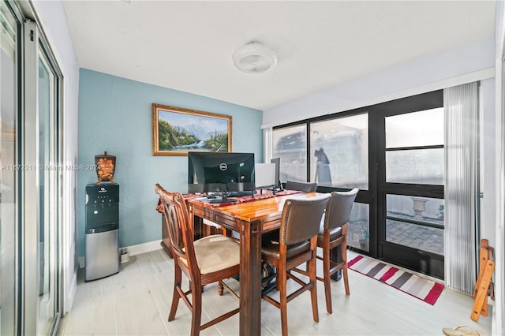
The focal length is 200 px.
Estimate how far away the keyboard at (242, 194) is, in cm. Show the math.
Endpoints: (228, 194), (254, 193)
Physical size ≈ 32.7 cm
Size in the image = sqrt((254 - 228)^2 + (194 - 193)^2) = 26 px
Depth = focal length * physical size / size in the image = 200 * 32.7 / 26 = 251.5 cm
